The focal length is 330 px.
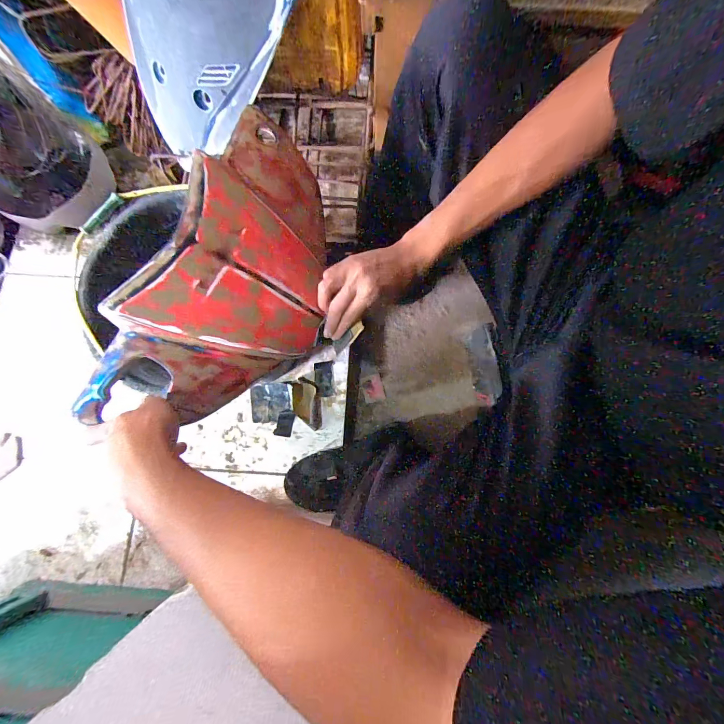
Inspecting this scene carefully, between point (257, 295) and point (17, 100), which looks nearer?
point (257, 295)

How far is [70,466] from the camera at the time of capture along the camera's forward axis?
2.263 ft

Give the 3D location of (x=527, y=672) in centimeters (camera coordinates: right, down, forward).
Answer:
(8.4, 15.8, 16.9)

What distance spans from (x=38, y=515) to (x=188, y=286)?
694 mm

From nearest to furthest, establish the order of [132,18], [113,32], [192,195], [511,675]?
[511,675], [192,195], [132,18], [113,32]

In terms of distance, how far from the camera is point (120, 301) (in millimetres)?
316

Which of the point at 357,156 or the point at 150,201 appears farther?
the point at 357,156

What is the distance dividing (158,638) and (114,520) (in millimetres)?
562

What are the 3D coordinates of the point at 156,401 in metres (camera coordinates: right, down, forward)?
(-0.213, 0.041, 0.344)

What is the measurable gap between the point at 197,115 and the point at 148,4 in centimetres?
12.6

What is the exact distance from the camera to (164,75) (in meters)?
0.51

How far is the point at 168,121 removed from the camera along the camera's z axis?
552 mm

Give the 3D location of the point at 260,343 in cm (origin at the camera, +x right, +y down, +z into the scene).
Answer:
(-11.7, -2.2, 38.1)

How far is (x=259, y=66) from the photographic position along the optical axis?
1.589ft

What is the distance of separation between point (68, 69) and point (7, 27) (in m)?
0.08

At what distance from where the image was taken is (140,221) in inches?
19.81

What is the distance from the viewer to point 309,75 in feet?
1.84

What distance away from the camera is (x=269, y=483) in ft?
2.21

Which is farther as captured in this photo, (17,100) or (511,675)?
(17,100)

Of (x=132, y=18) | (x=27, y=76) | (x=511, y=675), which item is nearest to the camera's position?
(x=511, y=675)

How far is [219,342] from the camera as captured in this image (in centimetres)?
35.8

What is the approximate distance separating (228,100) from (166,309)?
397mm

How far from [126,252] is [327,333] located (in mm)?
353
